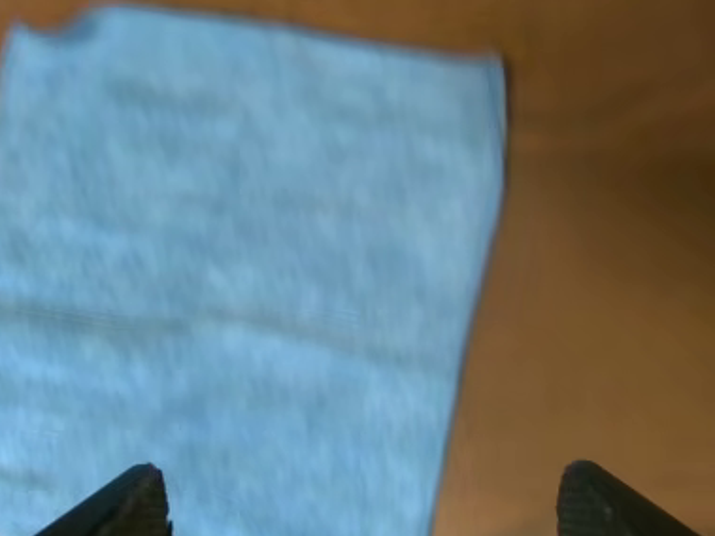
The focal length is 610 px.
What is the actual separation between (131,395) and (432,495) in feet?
0.549

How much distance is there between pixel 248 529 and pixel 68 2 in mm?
324

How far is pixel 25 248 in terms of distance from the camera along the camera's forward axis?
0.349 metres

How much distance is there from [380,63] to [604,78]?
119 millimetres

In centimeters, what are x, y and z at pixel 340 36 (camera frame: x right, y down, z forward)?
(-1.0, -12.9, 34.6)

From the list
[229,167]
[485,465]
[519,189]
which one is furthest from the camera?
[229,167]

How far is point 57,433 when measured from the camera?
0.328 m

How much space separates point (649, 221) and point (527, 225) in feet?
0.197

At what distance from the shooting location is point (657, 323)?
29.9cm

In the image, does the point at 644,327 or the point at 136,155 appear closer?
the point at 644,327

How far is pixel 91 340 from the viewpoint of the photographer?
335 mm

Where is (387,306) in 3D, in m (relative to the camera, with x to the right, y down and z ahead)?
(0.016, 0.020, 0.317)

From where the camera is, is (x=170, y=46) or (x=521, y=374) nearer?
(x=521, y=374)

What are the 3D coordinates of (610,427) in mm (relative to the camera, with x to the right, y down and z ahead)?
(122, 77, 294)

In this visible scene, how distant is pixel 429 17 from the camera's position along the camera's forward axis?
34.1cm

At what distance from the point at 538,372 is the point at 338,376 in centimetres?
10.0

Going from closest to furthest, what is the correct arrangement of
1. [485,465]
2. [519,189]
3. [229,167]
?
[485,465], [519,189], [229,167]

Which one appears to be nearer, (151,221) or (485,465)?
(485,465)

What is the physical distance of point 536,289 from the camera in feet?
1.015

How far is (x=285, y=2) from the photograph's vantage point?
35.4 cm

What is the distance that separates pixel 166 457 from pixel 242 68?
218 mm

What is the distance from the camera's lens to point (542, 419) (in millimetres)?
299

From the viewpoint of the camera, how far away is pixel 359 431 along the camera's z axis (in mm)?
308
